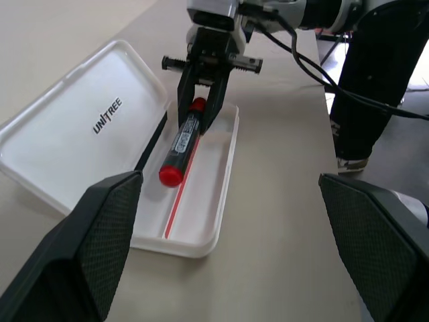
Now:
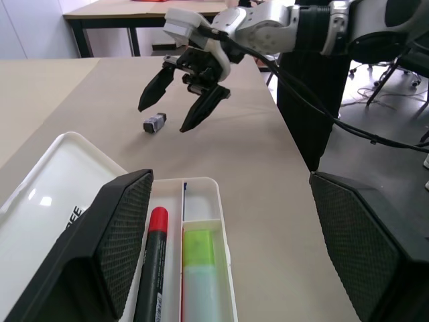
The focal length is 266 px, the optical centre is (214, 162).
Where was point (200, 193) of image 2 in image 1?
[223, 115]
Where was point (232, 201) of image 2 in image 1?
[248, 127]
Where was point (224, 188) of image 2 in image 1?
[244, 116]
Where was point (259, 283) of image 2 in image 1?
[251, 186]
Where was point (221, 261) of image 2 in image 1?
[224, 164]
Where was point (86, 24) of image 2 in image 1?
out of view
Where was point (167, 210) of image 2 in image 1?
hidden
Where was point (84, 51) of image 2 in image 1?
out of view
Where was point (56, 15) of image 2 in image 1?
out of view
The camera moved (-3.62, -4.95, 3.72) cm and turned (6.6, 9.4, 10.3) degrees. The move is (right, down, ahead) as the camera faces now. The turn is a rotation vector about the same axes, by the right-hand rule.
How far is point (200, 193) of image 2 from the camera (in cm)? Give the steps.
In image 1: (223, 115)
Lens distortion: small
Without the rotation = (223, 115) rotated by (-6.6, -9.4, -10.3) degrees = (174, 149)
Parallax in y = 149 - 193 = -44 px
Pixels from centre = 149 - 162 = -13 px
Depth = (focal length × move down - pixels from centre × move ahead) / parallax = (266 × (-4.95) - (-13) × 3.72) / (-44) = (-1316.7 - (-48.36)) / (-44) = -1268.34 / (-44) = 28.8 cm
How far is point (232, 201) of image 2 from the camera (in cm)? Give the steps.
In image 1: (248, 127)
Lens distortion: small
Without the rotation = (248, 127) rotated by (-6.6, -9.4, -10.3) degrees = (200, 156)
Parallax in y = 156 - 201 = -45 px
Pixels from centre = 156 - 162 = -6 px
Depth = (focal length × move down - pixels from centre × move ahead) / parallax = (266 × (-4.95) - (-6) × 3.72) / (-45) = (-1316.7 - (-22.32)) / (-45) = -1294.38 / (-45) = 28.8 cm
